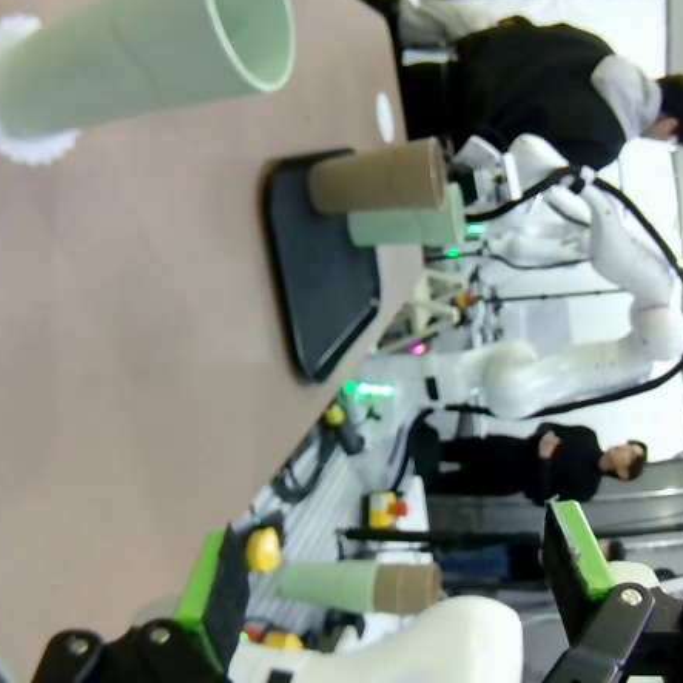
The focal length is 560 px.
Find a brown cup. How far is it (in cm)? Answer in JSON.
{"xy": [393, 178], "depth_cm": 55.8}
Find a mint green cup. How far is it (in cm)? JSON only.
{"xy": [198, 28], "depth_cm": 19.9}
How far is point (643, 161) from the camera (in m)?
3.392
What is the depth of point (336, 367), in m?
0.722
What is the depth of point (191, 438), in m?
0.450
